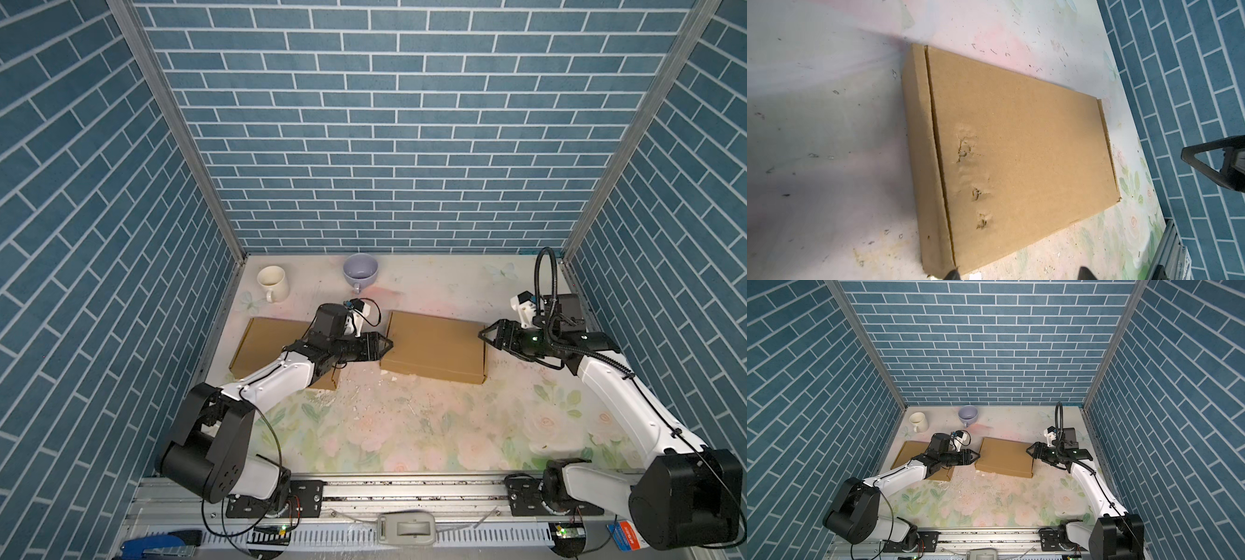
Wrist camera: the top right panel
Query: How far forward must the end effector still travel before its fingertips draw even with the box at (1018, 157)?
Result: 11.3 centimeters
